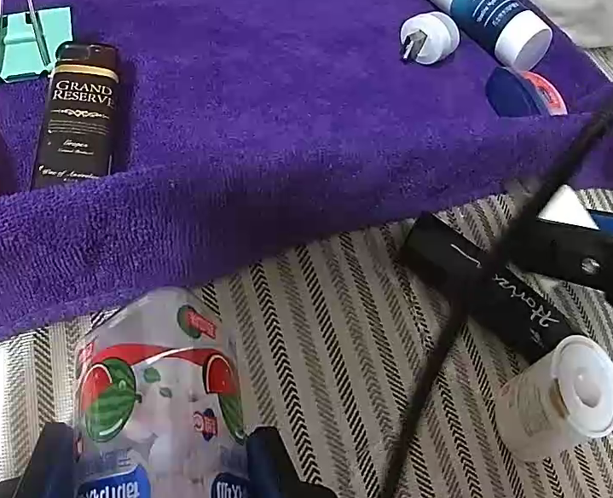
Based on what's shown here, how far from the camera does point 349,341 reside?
0.149 meters

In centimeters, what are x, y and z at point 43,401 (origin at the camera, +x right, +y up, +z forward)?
(-6.4, -3.8, 11.3)

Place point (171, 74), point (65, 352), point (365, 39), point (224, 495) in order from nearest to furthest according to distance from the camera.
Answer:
1. point (224, 495)
2. point (65, 352)
3. point (171, 74)
4. point (365, 39)

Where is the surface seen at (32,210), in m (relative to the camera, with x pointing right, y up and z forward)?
(-0.058, 0.009, 0.102)

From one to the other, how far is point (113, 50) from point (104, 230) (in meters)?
0.087

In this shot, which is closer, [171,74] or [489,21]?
[171,74]

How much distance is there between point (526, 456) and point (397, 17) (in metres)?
0.220

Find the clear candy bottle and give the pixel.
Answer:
[160, 483]

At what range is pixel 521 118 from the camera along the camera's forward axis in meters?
0.177

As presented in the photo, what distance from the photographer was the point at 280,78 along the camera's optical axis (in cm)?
20.1

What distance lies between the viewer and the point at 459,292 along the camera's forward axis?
160 millimetres

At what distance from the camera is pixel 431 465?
13.5 centimetres

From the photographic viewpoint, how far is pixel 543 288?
0.619ft

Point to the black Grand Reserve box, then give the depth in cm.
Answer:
(79, 116), 14.5 cm

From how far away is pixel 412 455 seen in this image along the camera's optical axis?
13.5 centimetres

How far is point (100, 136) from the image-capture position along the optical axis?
14.5 cm

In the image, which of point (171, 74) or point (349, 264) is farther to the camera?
point (171, 74)

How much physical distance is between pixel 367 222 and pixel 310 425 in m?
0.066

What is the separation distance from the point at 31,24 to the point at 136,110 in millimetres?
54
